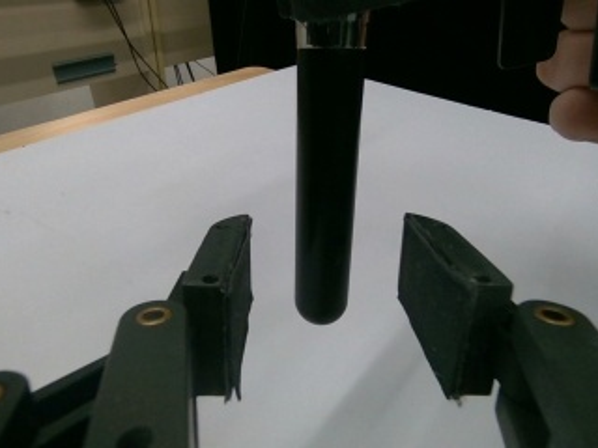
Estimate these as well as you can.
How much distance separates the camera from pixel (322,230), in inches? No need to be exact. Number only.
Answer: 4
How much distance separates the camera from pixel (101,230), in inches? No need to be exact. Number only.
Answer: 10
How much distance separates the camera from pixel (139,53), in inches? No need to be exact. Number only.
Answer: 57
